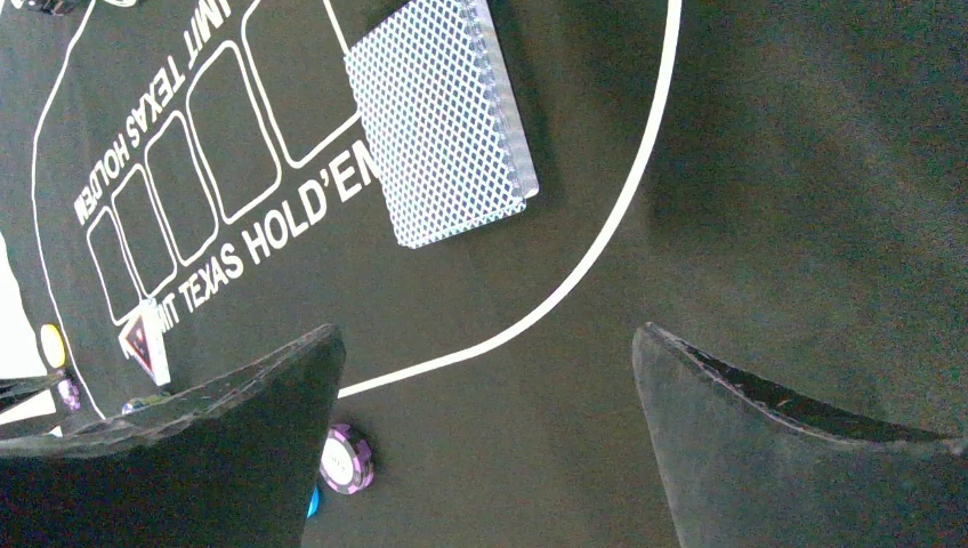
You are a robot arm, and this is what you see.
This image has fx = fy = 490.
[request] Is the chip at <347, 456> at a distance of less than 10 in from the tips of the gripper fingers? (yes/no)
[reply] Yes
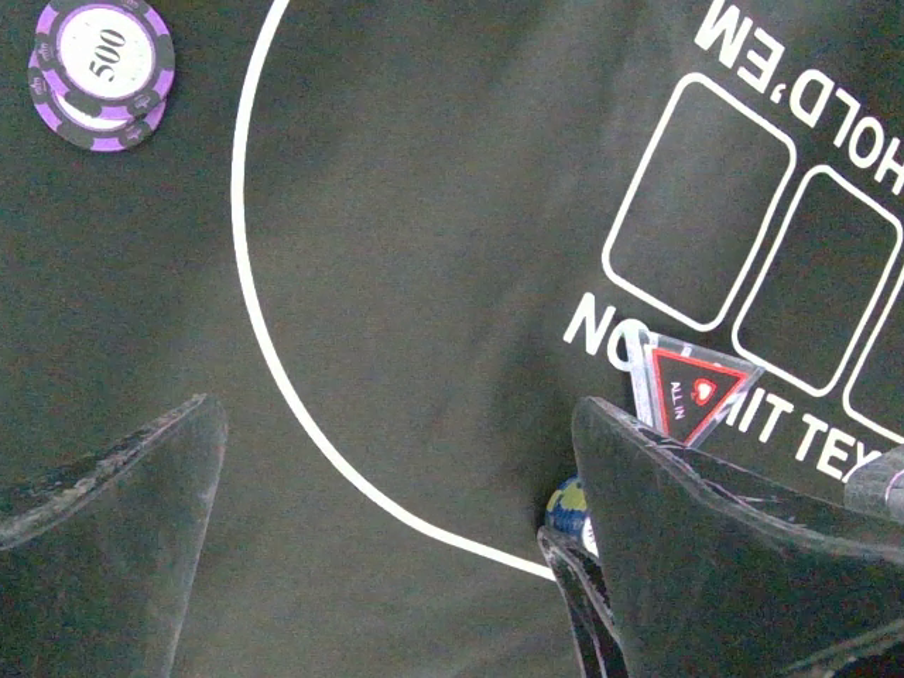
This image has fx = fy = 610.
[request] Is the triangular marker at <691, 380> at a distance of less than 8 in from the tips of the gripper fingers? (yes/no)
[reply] Yes
